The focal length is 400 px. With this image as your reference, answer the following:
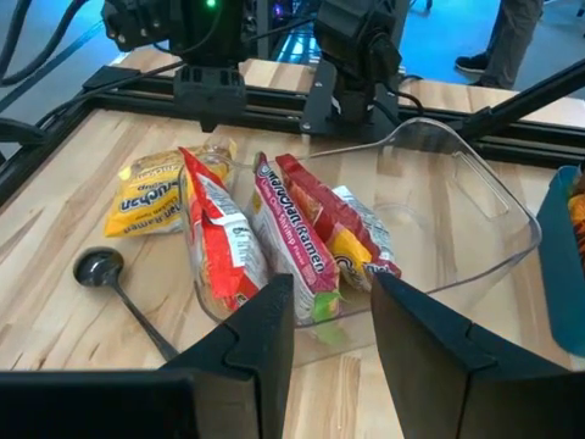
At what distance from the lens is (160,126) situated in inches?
21.28

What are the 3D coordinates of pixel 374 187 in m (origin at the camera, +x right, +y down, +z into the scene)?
(0.098, -0.038, 0.466)

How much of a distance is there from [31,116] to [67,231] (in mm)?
2001

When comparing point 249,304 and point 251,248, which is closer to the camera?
point 249,304

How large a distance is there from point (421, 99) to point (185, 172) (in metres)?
0.43

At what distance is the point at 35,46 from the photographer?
249.8 cm

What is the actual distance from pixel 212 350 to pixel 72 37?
3.16 metres

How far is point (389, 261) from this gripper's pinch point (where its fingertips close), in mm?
190

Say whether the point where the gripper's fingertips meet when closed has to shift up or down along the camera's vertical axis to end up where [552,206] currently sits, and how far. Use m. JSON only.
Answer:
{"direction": "up", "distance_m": 0.033}

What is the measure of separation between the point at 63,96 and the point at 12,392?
8.206 feet

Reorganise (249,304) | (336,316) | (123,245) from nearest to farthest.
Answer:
(249,304) < (336,316) < (123,245)

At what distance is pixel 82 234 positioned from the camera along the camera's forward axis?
412 millimetres

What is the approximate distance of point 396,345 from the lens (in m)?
0.09

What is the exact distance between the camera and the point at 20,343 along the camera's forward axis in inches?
13.11

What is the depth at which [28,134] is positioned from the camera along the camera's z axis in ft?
1.55

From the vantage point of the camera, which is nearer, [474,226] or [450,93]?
[474,226]

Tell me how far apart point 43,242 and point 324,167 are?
1.040 feet

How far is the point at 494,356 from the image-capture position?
6.1 cm

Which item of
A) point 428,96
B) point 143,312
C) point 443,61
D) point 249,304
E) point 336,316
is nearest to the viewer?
point 249,304

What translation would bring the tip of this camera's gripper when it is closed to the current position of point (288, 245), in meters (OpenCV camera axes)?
(-0.016, -0.002, 0.165)

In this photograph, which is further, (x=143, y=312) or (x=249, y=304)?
(x=143, y=312)

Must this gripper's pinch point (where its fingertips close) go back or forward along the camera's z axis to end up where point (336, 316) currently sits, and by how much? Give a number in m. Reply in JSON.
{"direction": "forward", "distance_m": 0.151}

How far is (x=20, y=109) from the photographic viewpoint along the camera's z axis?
80.78 inches

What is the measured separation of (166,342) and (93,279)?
95mm

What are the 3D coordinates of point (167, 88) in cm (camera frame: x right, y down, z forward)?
(-18.2, -19.1, 58.2)

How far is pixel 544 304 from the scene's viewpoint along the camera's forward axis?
0.36 metres

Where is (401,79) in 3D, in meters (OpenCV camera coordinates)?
(0.173, -0.220, 0.620)
